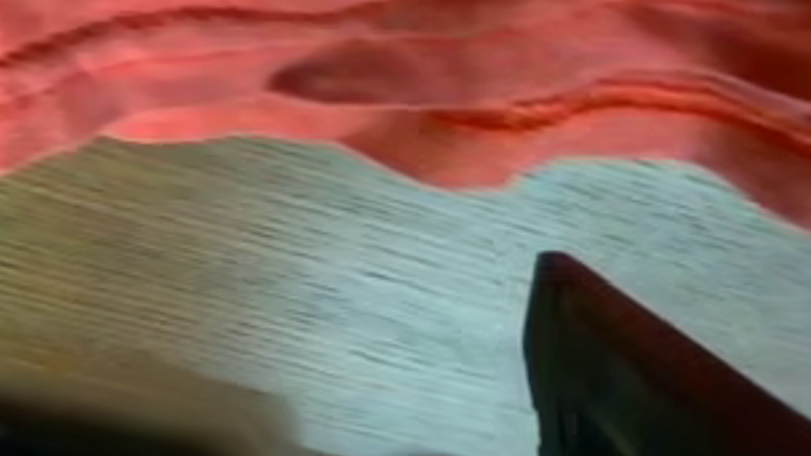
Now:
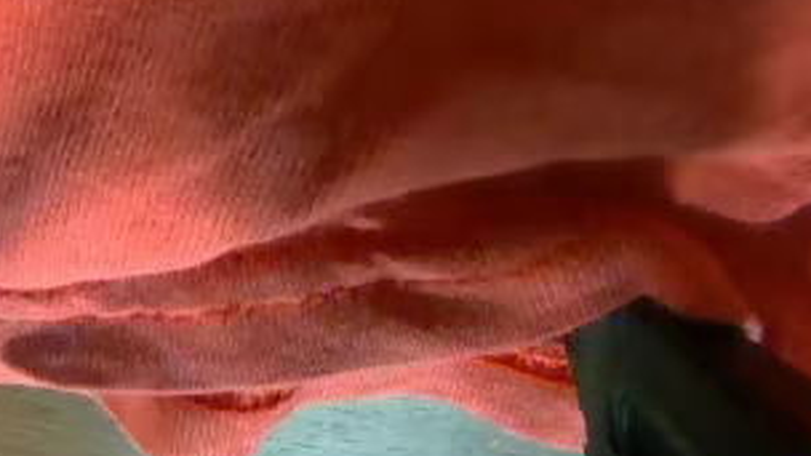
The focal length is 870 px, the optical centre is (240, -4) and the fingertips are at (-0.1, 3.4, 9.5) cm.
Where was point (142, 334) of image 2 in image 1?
[406, 58]
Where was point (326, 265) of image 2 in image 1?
out of view
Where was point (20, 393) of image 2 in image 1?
[263, 150]
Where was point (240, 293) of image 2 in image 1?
[506, 16]
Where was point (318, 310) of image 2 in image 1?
[578, 26]
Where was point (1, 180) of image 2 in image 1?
out of view
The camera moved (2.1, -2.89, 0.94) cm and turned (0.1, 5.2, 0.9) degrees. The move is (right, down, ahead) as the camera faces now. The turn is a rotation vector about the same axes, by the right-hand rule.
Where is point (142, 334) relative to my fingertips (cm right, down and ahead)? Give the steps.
Same point in image 1: (406, 58)
Lens distortion: small
With the camera's turn undone = (406, 58) rotated by (-0.1, -5.2, -0.9) degrees = (326, 57)
Disparity in y = 57 − 334 = -277 px
Pixels from centre = 57 − (-4) = 61 px
Depth = (focal length × move down − pixels from centre × move ahead) ÷ disparity = (870 × (-2.89) − 61 × 0.94) ÷ (-277) = (-2514.3 − 57.34) ÷ (-277) = -2571.64 ÷ (-277) = 9.3 cm
Right of the camera = (x − centre x) × depth ÷ focal length = (142 − 240) × 9.3 ÷ 870 = -1.0 cm
Down from the camera = (y − centre y) × depth ÷ focal length = (334 − (-4)) × 9.3 ÷ 870 = 3.6 cm
From the fingertips = (right, down, depth) − fingertips = (-1.0, 3.6, 9.3) − (-0.1, 3.4, 9.5) = (-0.9, 0.2, -0.2) cm
Between the fingers? yes
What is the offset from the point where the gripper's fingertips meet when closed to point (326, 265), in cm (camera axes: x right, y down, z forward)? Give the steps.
Same point in image 1: out of view, so can't triangulate
Estimated depth ≈ 8.7 cm
Right of the camera = (x − centre x) × depth ÷ focal length = (326 − 240) × 8.7 ÷ 870 = 0.9 cm
Down from the camera = (y − centre y) × depth ÷ focal length = (265 − (-4)) × 8.7 ÷ 870 = 2.7 cm
From the fingertips = (right, down, depth) − fingertips = (0.9, 2.7, 8.7) − (-0.1, 3.4, 9.5) = (1.0, -0.7, -0.8) cm
Between the fingers? yes
